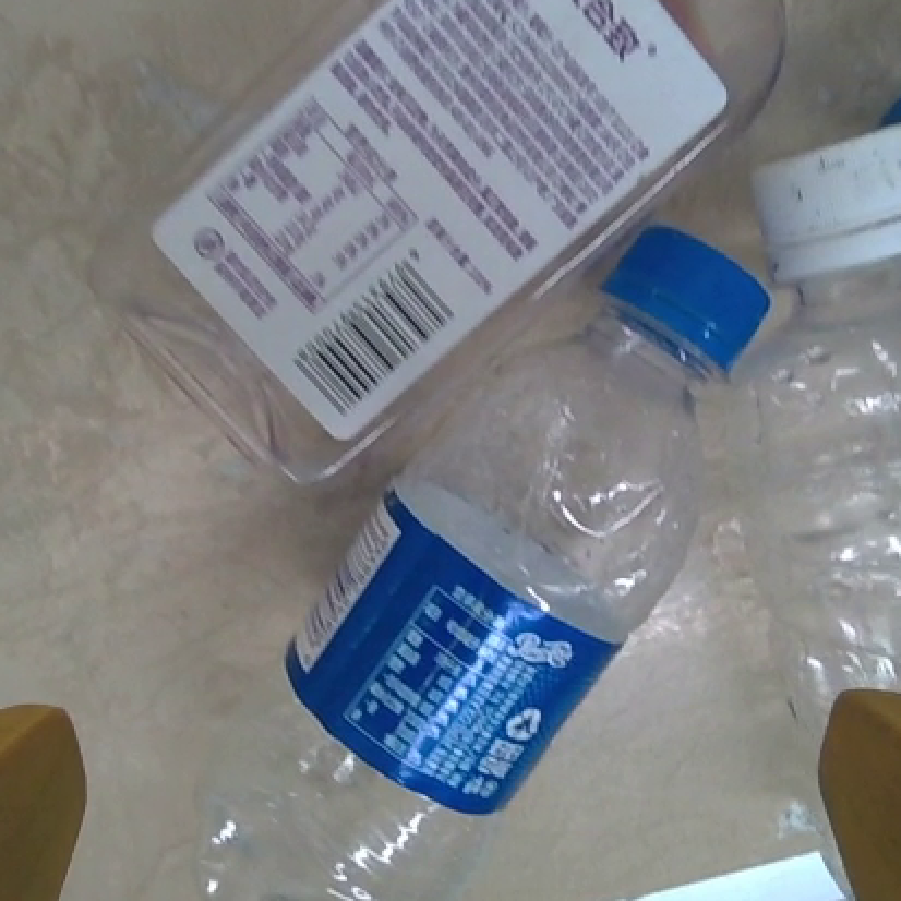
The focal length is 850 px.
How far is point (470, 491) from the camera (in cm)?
15.2
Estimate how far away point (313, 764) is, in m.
0.163
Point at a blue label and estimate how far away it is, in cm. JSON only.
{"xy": [437, 675], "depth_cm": 14.9}
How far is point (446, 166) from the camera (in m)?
0.150
